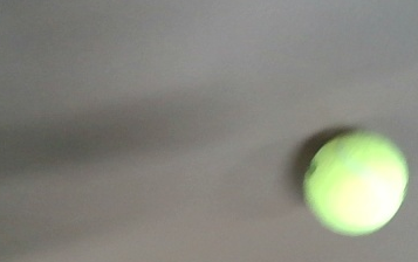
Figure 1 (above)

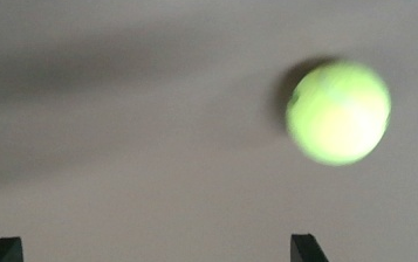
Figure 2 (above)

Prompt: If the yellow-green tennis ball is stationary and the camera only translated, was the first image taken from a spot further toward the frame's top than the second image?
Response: Yes.

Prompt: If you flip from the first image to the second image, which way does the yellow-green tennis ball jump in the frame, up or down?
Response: Up.

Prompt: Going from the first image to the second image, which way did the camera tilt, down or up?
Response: Down.

